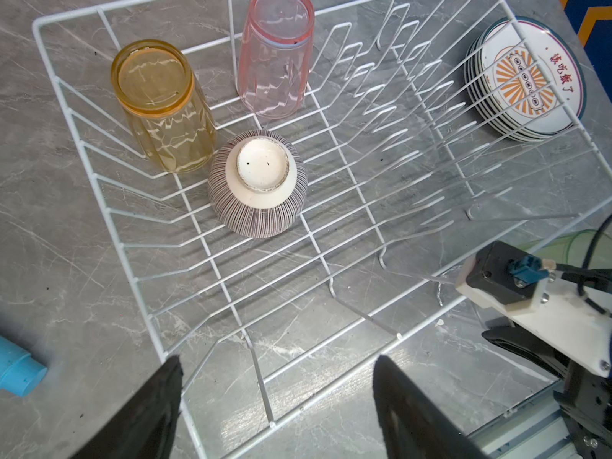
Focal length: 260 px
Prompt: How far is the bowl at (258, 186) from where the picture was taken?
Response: About 0.235 meters.

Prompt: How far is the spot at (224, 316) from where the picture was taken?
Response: About 0.283 meters.

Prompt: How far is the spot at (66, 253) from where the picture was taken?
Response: About 0.249 meters.

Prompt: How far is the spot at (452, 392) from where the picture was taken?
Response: About 0.340 meters.

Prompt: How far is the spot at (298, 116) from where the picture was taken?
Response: About 0.342 meters.

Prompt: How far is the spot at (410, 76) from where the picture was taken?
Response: About 0.403 meters.

